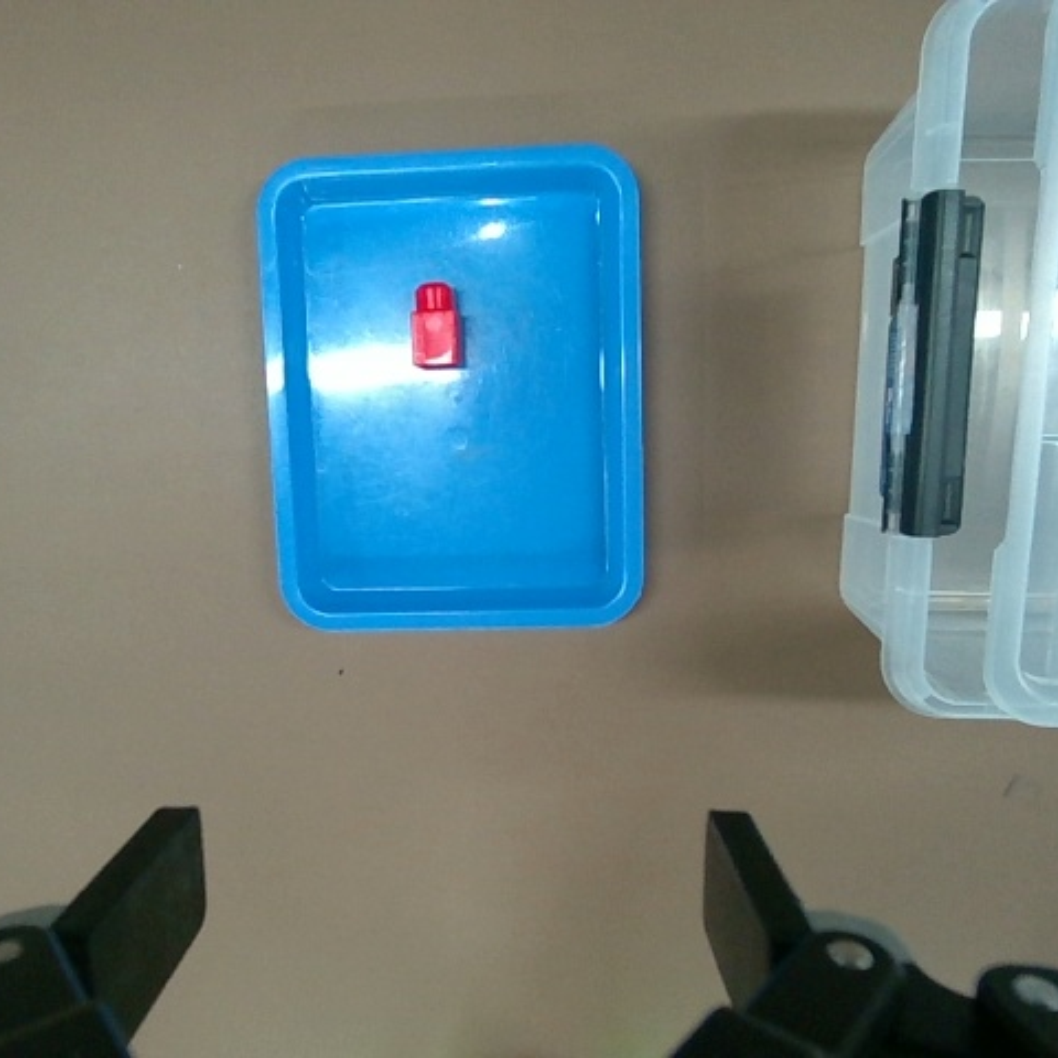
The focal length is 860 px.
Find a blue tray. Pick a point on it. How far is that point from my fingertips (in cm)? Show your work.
Where the fingertips would meet: at (453, 861), depth ≈ 16.4 cm
Blue tray: at (452, 497), depth ≈ 64.1 cm
Ahead = object depth - fingertip depth = 64.1 - 16.4 = 47.7 cm
Right of the fingertips ≈ -3.0 cm
Down from the fingertips ≈ -9.3 cm
Total distance = √(ahead² + right² + down²) = √(47.7² + (-3.0)² + (-9.3)²) = 48.7 cm
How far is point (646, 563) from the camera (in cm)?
63.9
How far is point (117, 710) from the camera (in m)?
0.676
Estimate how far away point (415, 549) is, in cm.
64.8
